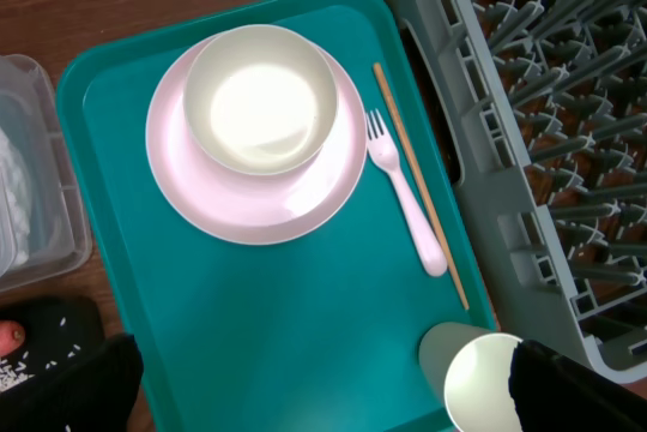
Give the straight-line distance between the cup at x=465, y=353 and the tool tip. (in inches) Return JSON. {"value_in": 8.3}
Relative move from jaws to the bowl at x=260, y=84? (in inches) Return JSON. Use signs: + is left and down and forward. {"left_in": 2.3, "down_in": -1.0, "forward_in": 11.4}
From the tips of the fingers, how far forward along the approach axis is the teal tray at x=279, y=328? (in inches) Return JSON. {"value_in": 7.6}
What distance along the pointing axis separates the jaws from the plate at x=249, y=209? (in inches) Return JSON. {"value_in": 9.3}
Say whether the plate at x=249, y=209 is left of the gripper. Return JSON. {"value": true}
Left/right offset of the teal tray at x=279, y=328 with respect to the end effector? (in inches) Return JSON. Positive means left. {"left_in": 1.6}
